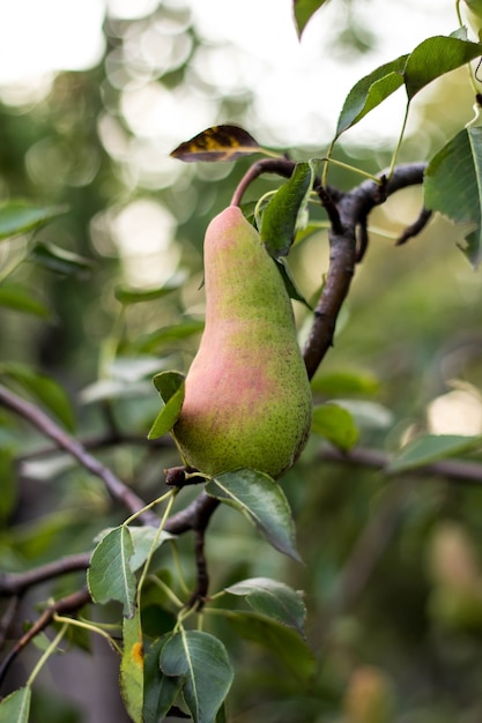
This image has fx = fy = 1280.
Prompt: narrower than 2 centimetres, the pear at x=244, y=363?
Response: no

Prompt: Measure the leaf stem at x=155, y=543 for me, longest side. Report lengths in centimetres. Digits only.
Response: 5.3

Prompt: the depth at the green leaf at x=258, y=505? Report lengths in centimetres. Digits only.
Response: 48.6

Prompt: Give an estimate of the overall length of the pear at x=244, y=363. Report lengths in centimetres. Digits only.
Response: 10.5

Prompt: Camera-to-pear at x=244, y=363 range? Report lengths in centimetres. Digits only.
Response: 51.4

